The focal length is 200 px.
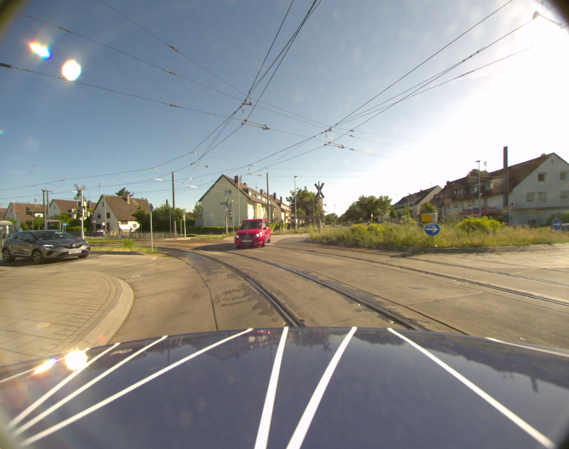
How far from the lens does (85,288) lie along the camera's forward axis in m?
5.31

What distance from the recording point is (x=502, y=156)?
25.8 metres

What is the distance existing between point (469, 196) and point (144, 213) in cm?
6285

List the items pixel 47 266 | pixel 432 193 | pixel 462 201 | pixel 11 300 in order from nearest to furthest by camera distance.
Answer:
pixel 11 300
pixel 47 266
pixel 462 201
pixel 432 193

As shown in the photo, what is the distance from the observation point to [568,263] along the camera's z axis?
6043mm

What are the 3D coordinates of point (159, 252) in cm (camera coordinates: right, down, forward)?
(-742, 166, 1207)

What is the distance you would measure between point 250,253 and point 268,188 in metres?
26.9

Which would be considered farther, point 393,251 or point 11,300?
point 393,251

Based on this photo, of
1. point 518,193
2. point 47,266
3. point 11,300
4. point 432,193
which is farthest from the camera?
point 432,193

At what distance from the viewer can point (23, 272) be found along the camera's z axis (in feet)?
24.9

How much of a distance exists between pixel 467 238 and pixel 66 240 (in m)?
19.7

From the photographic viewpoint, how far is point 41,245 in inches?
378

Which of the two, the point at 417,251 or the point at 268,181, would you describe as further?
the point at 268,181

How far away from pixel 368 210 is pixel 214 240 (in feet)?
210

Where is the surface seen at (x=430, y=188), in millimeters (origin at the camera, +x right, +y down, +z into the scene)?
(45144, -11207, 62199)

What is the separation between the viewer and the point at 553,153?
28.4m

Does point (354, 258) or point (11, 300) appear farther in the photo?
point (354, 258)

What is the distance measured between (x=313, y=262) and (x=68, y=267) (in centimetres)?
1090

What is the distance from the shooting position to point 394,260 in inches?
309

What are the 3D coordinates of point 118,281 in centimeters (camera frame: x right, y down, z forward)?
(-536, 184, 657)

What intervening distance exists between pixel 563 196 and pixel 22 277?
2104 inches

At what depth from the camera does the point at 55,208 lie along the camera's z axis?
55472mm

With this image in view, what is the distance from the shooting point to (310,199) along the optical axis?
2180 inches
